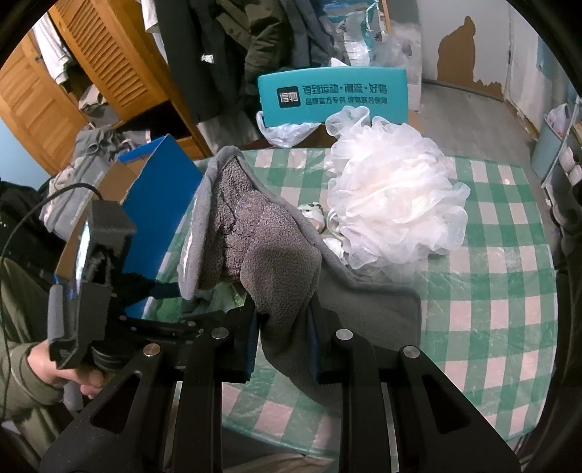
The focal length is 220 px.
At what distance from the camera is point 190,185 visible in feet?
1.17

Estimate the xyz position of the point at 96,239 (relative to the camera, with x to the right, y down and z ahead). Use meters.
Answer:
(-0.105, 0.002, 0.095)

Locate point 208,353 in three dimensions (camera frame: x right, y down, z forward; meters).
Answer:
(-0.025, 0.040, 0.066)

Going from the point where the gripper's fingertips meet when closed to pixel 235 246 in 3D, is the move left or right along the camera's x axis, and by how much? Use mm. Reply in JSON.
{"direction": "left", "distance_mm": 23}

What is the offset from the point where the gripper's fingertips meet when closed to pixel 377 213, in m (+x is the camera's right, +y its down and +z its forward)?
(0.078, -0.054, 0.044)

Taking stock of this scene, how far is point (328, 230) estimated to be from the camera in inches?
11.04

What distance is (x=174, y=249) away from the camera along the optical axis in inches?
12.25

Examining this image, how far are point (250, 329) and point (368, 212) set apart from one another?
139 millimetres

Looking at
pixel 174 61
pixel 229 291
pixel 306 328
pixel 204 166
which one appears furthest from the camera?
pixel 174 61

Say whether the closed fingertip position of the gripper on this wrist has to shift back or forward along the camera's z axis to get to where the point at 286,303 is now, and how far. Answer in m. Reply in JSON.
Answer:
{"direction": "back", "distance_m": 0.026}

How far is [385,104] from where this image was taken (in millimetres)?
388

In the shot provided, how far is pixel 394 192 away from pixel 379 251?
0.05 meters

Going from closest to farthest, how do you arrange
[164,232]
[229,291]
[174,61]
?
[229,291]
[164,232]
[174,61]

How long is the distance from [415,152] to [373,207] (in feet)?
0.22

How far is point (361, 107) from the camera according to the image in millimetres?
180

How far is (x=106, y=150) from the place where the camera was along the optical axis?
77.8 centimetres

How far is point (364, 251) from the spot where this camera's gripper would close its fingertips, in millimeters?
96

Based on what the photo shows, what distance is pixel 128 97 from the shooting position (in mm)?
648

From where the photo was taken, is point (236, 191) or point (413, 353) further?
point (236, 191)

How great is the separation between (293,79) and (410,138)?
365 millimetres

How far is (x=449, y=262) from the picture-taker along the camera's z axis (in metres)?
0.21

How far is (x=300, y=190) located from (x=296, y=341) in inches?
9.64

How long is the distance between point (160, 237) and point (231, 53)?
51.3cm

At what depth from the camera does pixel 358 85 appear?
0.38 metres

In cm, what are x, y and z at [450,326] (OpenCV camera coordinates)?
(18.2, 9.8, 17.8)

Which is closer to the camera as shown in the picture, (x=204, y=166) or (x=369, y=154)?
(x=369, y=154)

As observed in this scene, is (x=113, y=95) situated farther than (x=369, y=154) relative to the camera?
Yes
